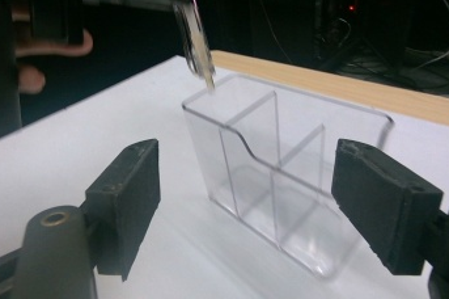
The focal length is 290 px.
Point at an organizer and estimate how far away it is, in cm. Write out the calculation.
Location: (266, 127)
Endpoints: (253, 229), (294, 90)
Span in the image = √((294 − 253)² + (229 − 90)²) = 145 px
Real span ≈ 11.2 cm
Depth = focal length × real span / span in the image = 290 × 11.2 / 145 = 22.4 cm
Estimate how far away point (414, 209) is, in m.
0.066
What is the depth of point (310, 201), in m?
0.153
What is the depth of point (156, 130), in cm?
38.2
